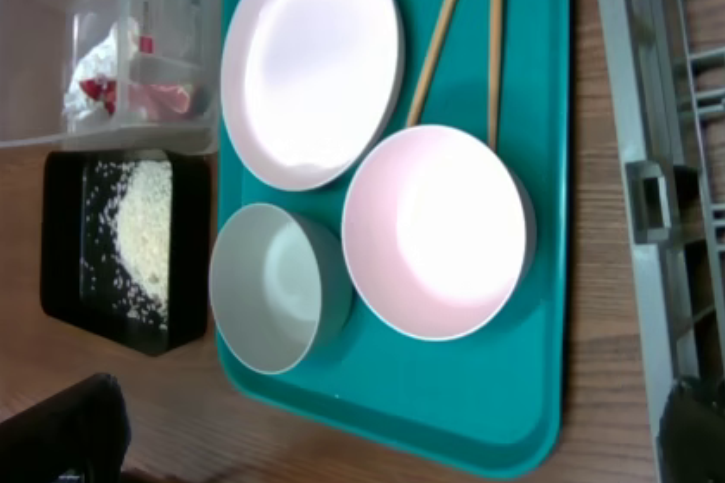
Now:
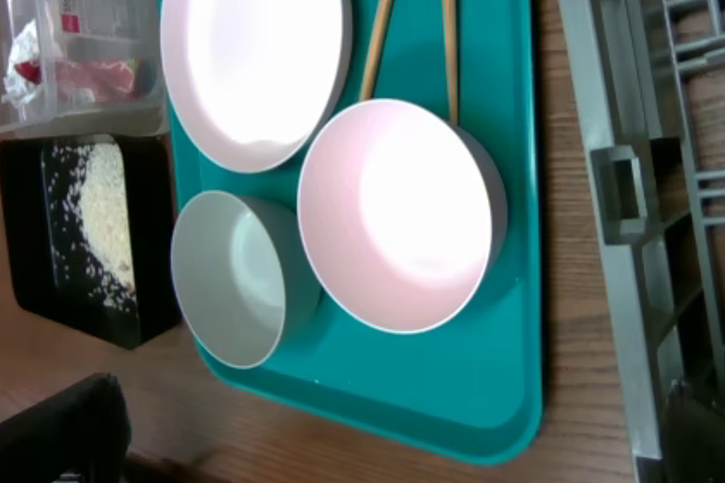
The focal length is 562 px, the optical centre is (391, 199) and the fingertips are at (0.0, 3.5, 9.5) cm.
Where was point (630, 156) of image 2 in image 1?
[658, 174]
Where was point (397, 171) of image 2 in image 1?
[437, 193]
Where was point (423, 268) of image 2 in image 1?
[456, 284]
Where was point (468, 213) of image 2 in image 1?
[502, 231]
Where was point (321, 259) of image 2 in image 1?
[361, 269]
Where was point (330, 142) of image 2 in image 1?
[378, 161]
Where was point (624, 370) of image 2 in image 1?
[648, 372]
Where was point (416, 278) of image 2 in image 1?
[449, 291]
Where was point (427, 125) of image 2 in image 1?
[470, 148]
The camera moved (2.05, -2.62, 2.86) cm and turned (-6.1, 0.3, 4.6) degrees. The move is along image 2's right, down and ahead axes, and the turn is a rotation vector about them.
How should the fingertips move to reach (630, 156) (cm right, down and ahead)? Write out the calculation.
Match in image 1: (658, 174)
Lens distortion: small
With the camera's turn undone = (658, 174) rotated by (6.1, -0.3, -4.6) degrees = (652, 92)
Disparity in y = 92 − 156 = -64 px
Pixels from centre = 92 − 199 = -107 px
Depth = (focal length × move down − pixels from centre × move ahead) / disparity = (562 × (-2.62) − (-107) × 2.86) / (-64) = (-1472.44 − (-306.02)) / (-64) = -1166.42 / (-64) = 18.2 cm
Right of the camera = (x − centre x) × depth / focal length = (630 − 391) × 18.2 / 562 = 7.7 cm
Down from the camera = (y − centre y) × depth / focal length = (156 − 199) × 18.2 / 562 = -1.4 cm
From the fingertips = (right, down, depth) − fingertips = (7.7, -1.4, 18.2) − (0.0, 3.5, 9.5) = (7.7, -4.9, 8.7) cm
Would closing now pinch that exact spot? no
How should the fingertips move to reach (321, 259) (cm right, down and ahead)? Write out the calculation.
Match in image 1: (361, 269)
Lens distortion: small
With the camera's turn undone = (361, 269) rotated by (6.1, -0.3, -4.6) degrees = (362, 211)
Disparity in y = 211 − 259 = -48 px
Pixels from centre = 211 − 199 = 12 px
Depth = (focal length × move down − pixels from centre × move ahead) / disparity = (562 × (-2.62) − 12 × 2.86) / (-48) = (-1472.44 − 34.32) / (-48) = -1506.76 / (-48) = 31.4 cm
Right of the camera = (x − centre x) × depth / focal length = (321 − 391) × 31.4 / 562 = -3.9 cm
Down from the camera = (y − centre y) × depth / focal length = (259 − 199) × 31.4 / 562 = 3.4 cm
From the fingertips = (right, down, depth) − fingertips = (-3.9, 3.4, 31.4) − (0.0, 3.5, 9.5) = (-3.9, -0.1, 21.9) cm
Would closing now pinch that exact spot? no
